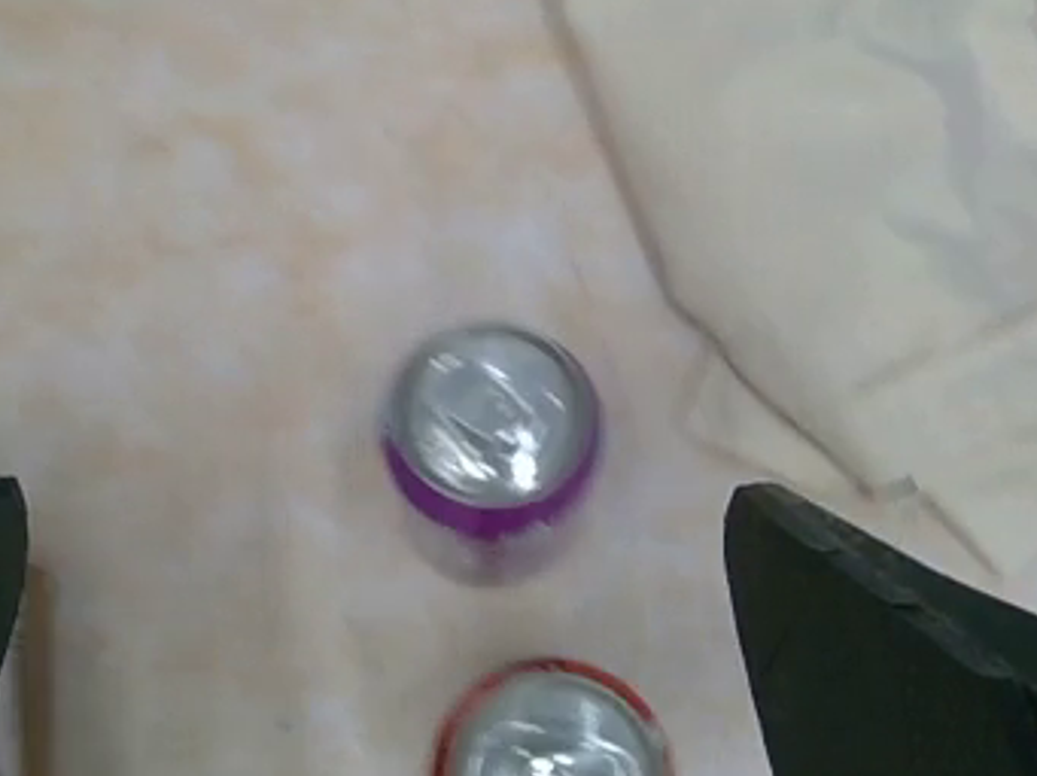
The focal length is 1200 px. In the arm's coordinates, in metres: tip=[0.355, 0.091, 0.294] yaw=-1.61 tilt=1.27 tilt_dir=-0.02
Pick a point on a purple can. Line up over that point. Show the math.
Purple can: pixel (491, 451)
Spot straight below the gripper: (448, 717)
Offset right in the picture ≈ 0.017 m
Offset up in the picture ≈ 0.061 m
Picture right, in the arm's axes = (cos(yaw), sin(yaw)) = (cos(-1.61), sin(-1.61)) = (-0.039, -0.999)
Picture up, in the arm's axes = (-sin(yaw), cos(yaw)) = (0.999, -0.039)
Move = offset right × picture right + offset up × picture up = 0.017 × (-0.039, -0.999) + 0.061 × (0.999, -0.039) = (0.060, -0.019) m
New position = tip + move = (0.355, 0.091) + (0.060, -0.019) = (0.415, 0.072) m
Length of the move = √(0.060² + (-0.019)²) = 0.063 m
Lined up before moving (within 0.02 m)? 0.063 ≥ 0.02, so no
